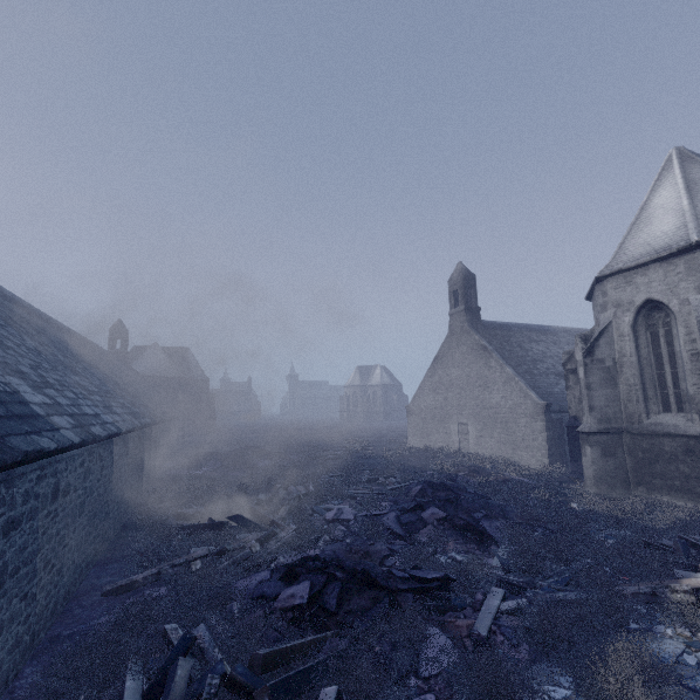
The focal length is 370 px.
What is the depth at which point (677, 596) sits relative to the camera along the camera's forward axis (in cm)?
548

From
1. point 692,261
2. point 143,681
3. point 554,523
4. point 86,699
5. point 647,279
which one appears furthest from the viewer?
point 647,279

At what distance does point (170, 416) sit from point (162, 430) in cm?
423

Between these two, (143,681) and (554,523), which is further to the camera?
(554,523)

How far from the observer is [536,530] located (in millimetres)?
9031

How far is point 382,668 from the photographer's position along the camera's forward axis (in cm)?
439

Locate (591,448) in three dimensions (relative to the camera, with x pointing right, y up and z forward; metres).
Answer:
(7.82, -3.23, 11.95)

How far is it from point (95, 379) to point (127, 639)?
11.4 meters

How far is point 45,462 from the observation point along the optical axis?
18.4ft

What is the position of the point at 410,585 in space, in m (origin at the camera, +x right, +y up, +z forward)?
(0.96, -3.76, 5.89)

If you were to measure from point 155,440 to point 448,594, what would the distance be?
16.7m

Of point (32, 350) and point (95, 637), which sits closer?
point (95, 637)

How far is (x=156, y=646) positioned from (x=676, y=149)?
64.9 feet

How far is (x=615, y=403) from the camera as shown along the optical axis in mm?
12120

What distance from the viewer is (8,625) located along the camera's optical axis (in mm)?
4611

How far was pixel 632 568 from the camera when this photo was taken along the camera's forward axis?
22.0ft

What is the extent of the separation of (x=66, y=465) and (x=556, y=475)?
669 inches

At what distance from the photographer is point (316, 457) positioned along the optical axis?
77.6 ft

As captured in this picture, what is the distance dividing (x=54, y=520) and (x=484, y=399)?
69.2 feet

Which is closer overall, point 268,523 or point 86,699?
point 86,699

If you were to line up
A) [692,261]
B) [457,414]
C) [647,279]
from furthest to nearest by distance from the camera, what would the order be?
[457,414] → [647,279] → [692,261]

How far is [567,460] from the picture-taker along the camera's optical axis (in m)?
18.9

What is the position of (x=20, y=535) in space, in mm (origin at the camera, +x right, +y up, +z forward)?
(-4226, -2394, 4850)
